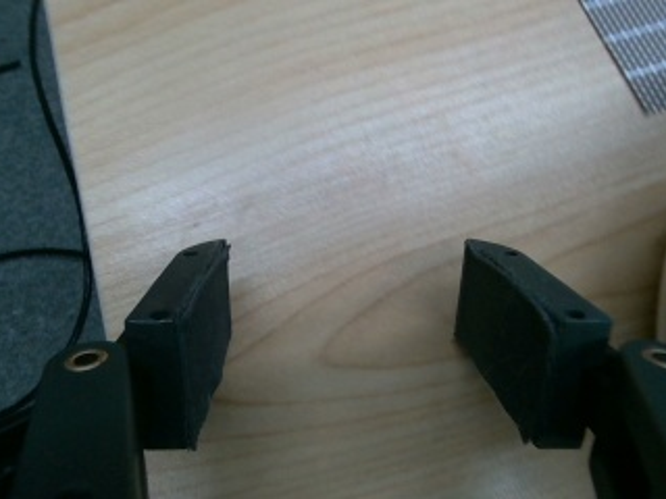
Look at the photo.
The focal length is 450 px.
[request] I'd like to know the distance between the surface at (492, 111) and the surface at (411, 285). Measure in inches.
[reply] 3.0
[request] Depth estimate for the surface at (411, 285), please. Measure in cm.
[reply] 13.1
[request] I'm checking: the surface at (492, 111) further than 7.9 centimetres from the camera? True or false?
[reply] true
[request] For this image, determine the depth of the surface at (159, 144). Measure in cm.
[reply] 13.6
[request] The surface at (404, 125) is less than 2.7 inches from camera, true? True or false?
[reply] false
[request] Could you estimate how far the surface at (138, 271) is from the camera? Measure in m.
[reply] 0.123
